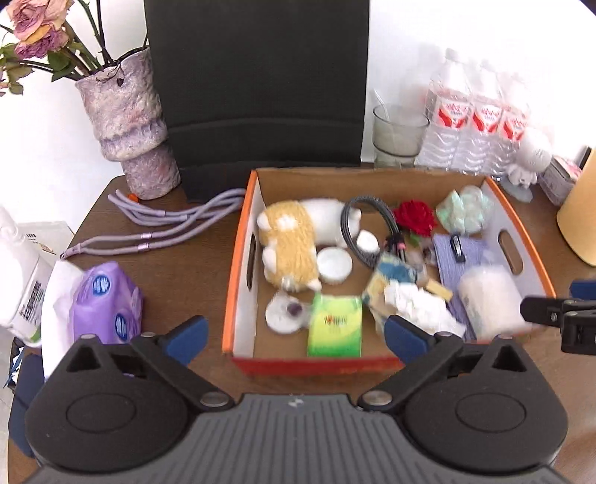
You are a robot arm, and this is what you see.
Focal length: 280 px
Not the length, the width: how wide is the yellow plush toy @ (286, 231) (metres)? Roughly is fine.
0.05 m.
Tell me the distance from the viewpoint to the yellow plush toy @ (286, 231). Measure in metres. Roughly is fine.
0.28 m.
How far away from the viewer does the purple tissue pack @ (106, 308) sit (metres)? Roughly is fine.
0.22 m.
How far from the camera would you say the cardboard box @ (263, 345) is (metres)? Roughly is fine.
0.26 m.
